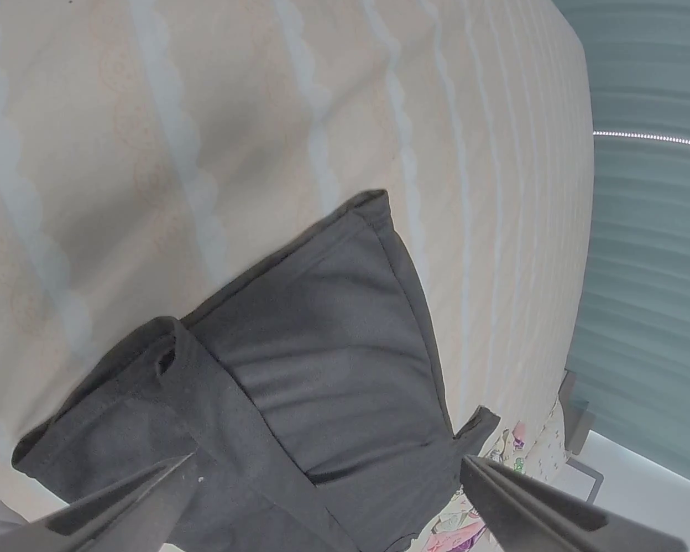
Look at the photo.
(1) how far away is the spot at pixel <335, 319> from the camera in this shot
Solution: 19.2 cm
(2) Need depth of the spot at pixel <355, 210> from the camera.
Solution: 18.7 cm
(3) Which is the more faraway one, the spot at pixel <80, 328> or the spot at pixel <459, 240>?
Solution: the spot at pixel <459, 240>
